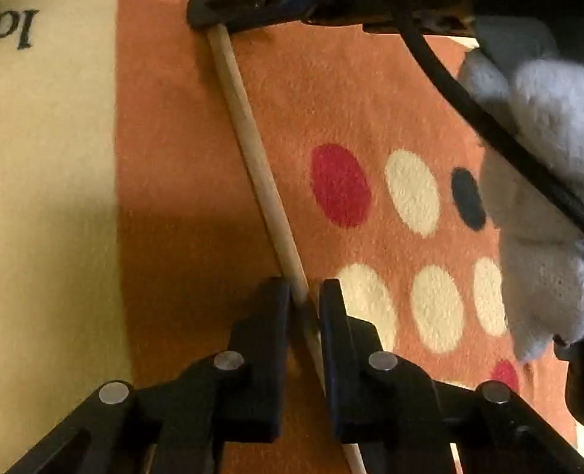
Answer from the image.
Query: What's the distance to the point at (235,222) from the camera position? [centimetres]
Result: 13.3
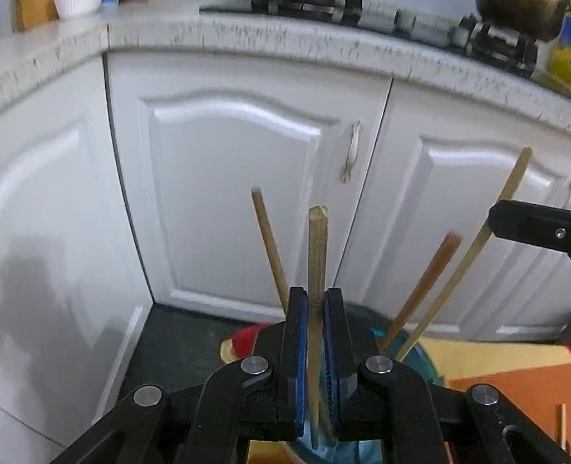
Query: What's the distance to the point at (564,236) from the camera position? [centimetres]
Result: 10.9
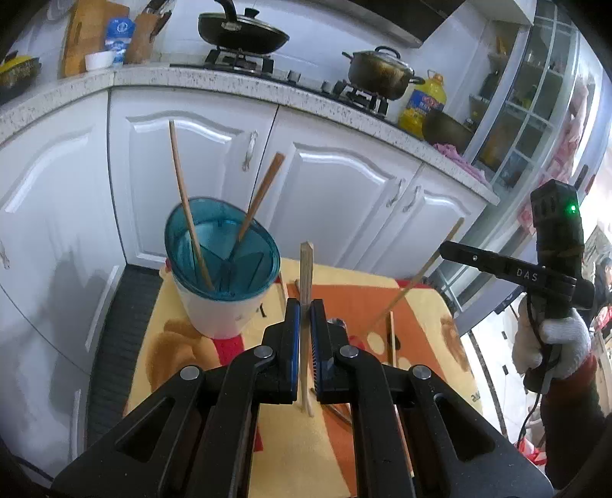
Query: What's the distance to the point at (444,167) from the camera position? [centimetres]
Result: 59.4
